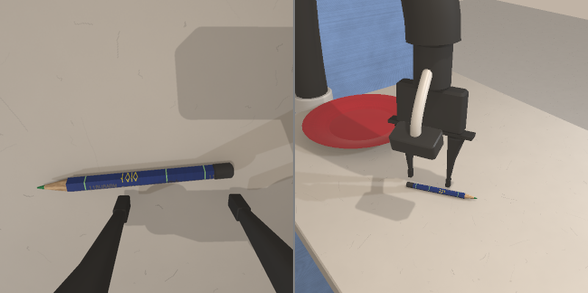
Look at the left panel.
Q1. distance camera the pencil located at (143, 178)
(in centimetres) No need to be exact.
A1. Maybe 11 centimetres.

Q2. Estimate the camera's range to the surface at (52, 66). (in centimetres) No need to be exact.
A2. It's about 10 centimetres away.

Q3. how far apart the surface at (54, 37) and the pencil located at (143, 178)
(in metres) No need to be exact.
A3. approx 0.09 metres

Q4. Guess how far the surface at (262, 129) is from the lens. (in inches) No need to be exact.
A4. 4 inches or so.

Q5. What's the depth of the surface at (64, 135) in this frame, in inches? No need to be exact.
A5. It's 4 inches away.

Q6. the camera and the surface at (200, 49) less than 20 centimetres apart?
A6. Yes

